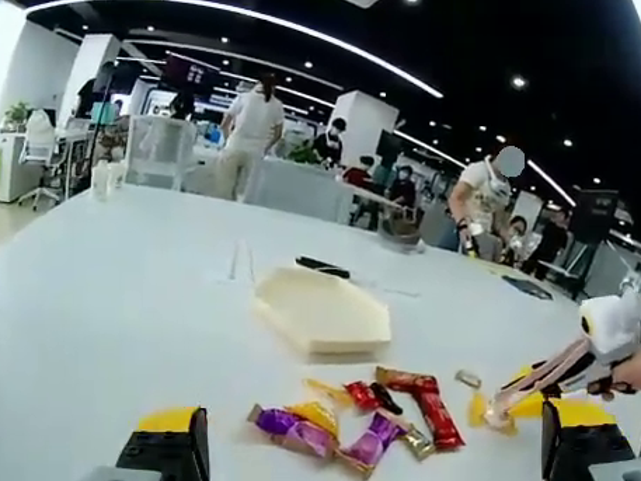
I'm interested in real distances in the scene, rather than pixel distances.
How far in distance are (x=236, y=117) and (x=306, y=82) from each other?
13.089 feet

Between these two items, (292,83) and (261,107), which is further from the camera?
(292,83)

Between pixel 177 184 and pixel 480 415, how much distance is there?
2122 millimetres

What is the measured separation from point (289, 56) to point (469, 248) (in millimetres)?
5115

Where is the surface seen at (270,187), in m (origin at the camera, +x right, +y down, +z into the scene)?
(-0.200, -0.208, 1.137)

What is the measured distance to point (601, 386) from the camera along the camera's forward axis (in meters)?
0.182

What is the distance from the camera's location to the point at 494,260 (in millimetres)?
1601

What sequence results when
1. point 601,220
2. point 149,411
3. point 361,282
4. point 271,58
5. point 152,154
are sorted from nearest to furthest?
point 149,411 < point 361,282 < point 601,220 < point 152,154 < point 271,58

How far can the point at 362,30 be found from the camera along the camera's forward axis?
10.650ft

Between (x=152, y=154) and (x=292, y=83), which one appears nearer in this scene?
(x=152, y=154)

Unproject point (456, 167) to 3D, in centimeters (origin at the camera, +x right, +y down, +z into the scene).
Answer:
(254.9, -145.9, 515.2)

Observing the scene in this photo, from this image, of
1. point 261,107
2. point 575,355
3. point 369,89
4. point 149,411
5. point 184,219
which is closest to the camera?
point 149,411

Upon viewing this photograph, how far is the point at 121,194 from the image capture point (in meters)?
0.758

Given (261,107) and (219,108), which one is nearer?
(261,107)

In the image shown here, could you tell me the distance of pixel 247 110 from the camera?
7.398 feet

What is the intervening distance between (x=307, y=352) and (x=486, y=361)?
329 millimetres

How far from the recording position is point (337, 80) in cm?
528.3

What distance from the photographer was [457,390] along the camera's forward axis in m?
0.340

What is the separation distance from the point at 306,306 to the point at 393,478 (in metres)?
0.297

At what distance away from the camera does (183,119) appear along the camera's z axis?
176.6cm

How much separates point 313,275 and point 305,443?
33.7 centimetres

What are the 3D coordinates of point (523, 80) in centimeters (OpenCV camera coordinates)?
(247.5, -218.3, 275.4)

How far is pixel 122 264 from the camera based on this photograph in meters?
0.411
